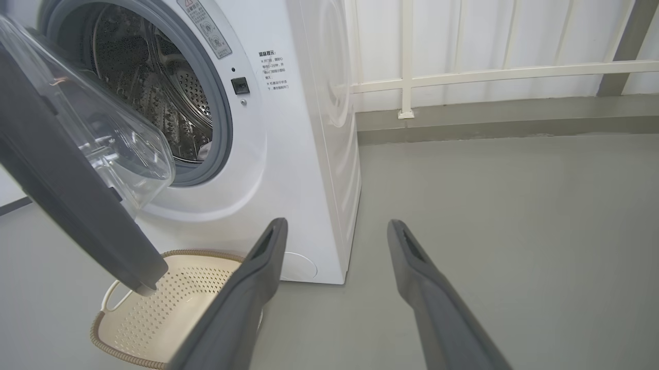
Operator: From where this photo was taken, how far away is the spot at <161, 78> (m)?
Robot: 0.630 m
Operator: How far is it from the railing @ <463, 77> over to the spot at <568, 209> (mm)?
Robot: 625 mm
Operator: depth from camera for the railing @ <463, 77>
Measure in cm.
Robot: 99.8 cm
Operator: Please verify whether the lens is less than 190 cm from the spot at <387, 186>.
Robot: yes
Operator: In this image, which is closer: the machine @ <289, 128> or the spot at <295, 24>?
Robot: the spot at <295, 24>
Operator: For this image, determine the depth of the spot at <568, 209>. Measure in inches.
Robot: 25.1 in
